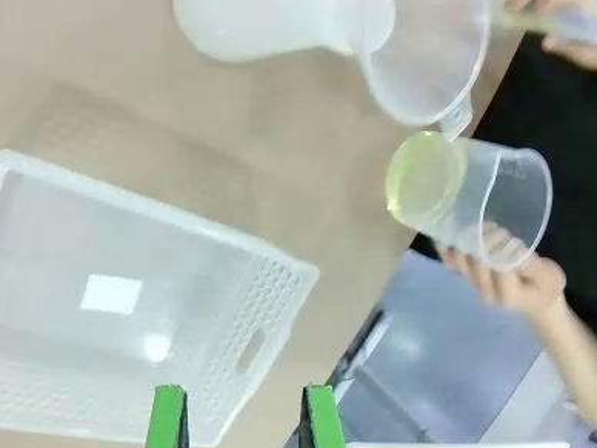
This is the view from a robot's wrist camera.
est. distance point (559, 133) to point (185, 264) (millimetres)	439
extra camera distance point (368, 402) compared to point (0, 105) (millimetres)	1934
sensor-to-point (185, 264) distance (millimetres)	499
